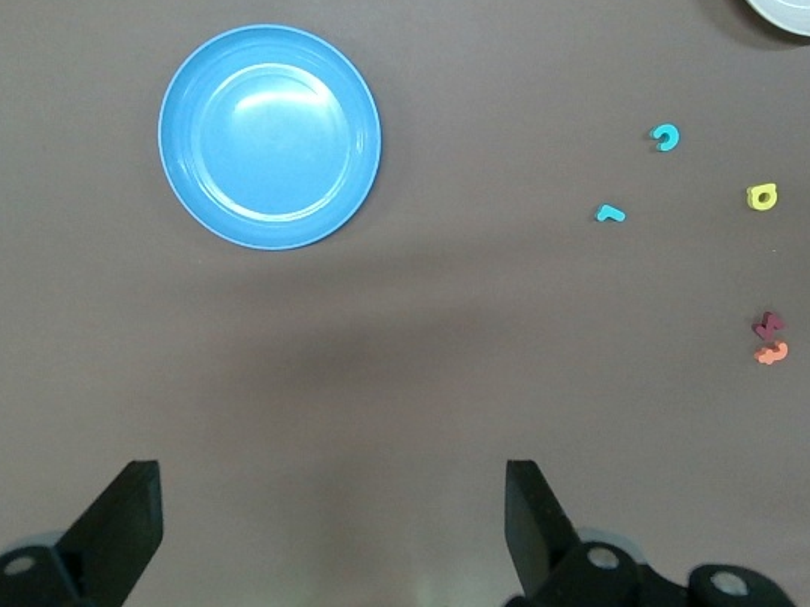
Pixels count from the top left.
how far r the fingers from the blue plate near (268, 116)
(in millimeters) Reply in plain English. -> 421 millimeters from the fingertips.
